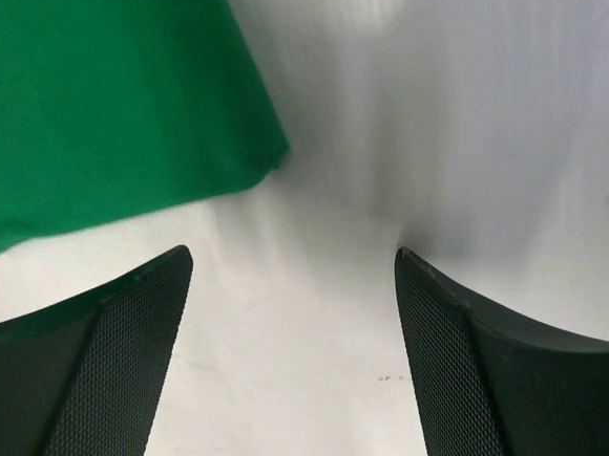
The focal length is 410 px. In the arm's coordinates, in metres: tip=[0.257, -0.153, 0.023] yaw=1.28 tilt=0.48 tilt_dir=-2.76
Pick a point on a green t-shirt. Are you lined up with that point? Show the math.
Green t-shirt: at (121, 104)
Going straight down, the gripper lands at: (302, 233)
Offset right in the image ≈ -0.068 m
Offset up in the image ≈ 0.046 m
Image right, in the arm's axes = (cos(yaw), sin(yaw)) = (cos(1.28), sin(1.28)) = (0.287, 0.958)
Image up, in the arm's axes = (-sin(yaw), cos(yaw)) = (-0.958, 0.287)
Move = offset right × image right + offset up × image up = -0.068 × (0.287, 0.958) + 0.046 × (-0.958, 0.287) = (-0.064, -0.052) m
Goal = tip + move = (0.257, -0.153) + (-0.064, -0.052) = (0.193, -0.205) m
Length of the move = √((-0.064)² + (-0.052)²) = 0.082 m
Lined up (within 0.02 m)? 0.082 ≥ 0.02, so no
